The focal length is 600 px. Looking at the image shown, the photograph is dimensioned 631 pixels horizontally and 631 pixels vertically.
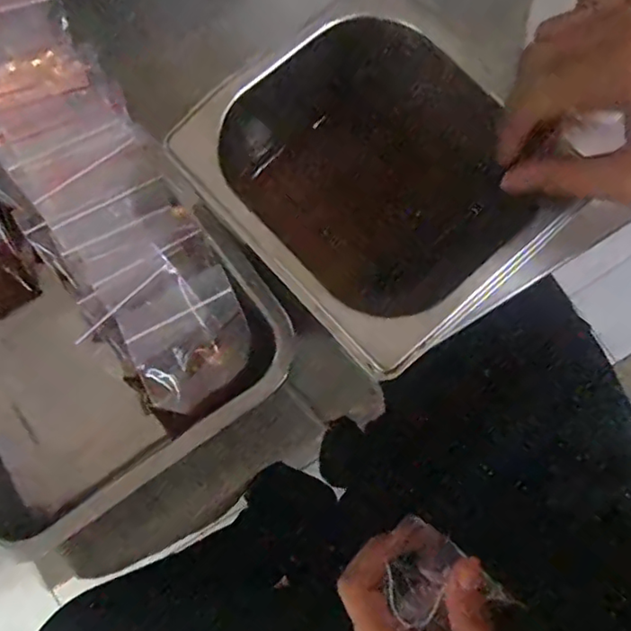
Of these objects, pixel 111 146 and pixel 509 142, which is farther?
pixel 111 146

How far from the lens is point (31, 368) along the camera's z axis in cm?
37.2

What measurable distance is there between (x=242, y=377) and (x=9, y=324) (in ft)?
0.53

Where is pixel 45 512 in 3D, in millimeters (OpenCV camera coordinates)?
(-159, 116, 334)

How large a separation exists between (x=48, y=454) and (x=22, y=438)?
0.02 m

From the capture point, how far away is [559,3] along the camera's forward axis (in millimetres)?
405

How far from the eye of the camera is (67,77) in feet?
1.12

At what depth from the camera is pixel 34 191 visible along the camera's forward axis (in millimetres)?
346

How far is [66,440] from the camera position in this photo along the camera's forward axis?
36.4cm

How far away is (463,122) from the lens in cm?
31.1

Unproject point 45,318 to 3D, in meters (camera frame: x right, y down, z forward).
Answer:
(-0.179, 0.002, 0.383)

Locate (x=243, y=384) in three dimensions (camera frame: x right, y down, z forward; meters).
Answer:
(-0.042, 0.040, 0.337)

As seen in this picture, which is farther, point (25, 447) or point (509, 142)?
point (25, 447)

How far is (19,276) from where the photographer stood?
376mm

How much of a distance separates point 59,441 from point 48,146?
0.18 metres

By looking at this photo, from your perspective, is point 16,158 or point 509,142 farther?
point 16,158

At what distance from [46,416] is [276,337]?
0.520ft

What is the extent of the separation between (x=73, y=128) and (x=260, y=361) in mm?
176

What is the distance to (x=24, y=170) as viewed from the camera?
1.127 feet

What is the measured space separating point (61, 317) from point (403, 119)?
0.809 ft

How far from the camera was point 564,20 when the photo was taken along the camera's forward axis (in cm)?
29.2
